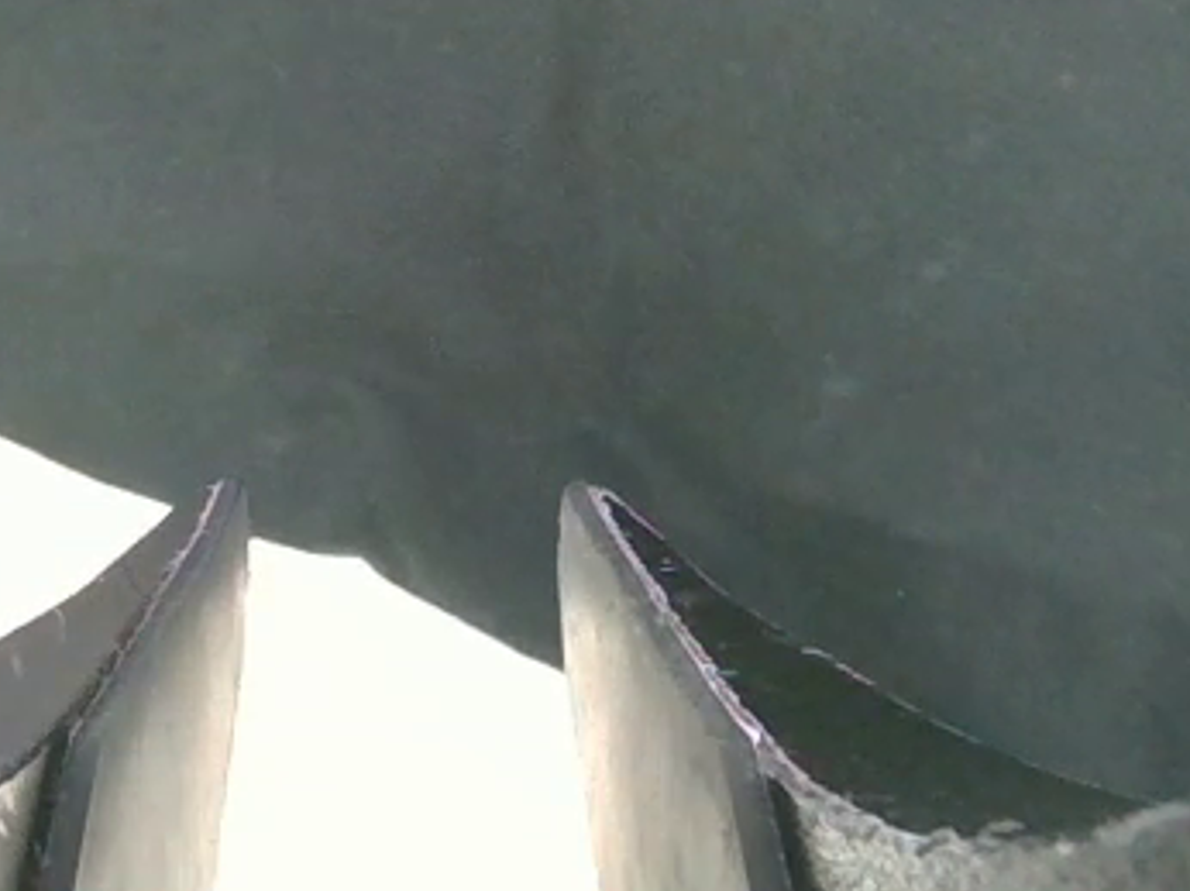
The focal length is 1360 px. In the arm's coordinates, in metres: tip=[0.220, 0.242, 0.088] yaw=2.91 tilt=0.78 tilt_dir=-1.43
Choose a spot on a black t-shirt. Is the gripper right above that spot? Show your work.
Black t-shirt: at (662, 29)
Spot straight below the gripper: (531, 422)
Error right in the image ≈ 0.017 m
Error up in the image ≈ 0.057 m
Image right, in the arm's axes = (cos(yaw), sin(yaw)) = (cos(2.91), sin(2.91)) = (-0.973, 0.230)
Image up, in the arm's axes = (-sin(yaw), cos(yaw)) = (-0.230, -0.973)
Move = error right × image right + error up × image up = 0.017 × (-0.973, 0.230) + 0.057 × (-0.230, -0.973) = (-0.030, -0.052) m
New position = tip + move = (0.220, 0.242) + (-0.030, -0.052) = (0.190, 0.190) m
Distance to move = √((-0.030)² + (-0.052)²) = 0.060 m
Lined up (within 0.02 m)? 0.060 ≥ 0.02, so no
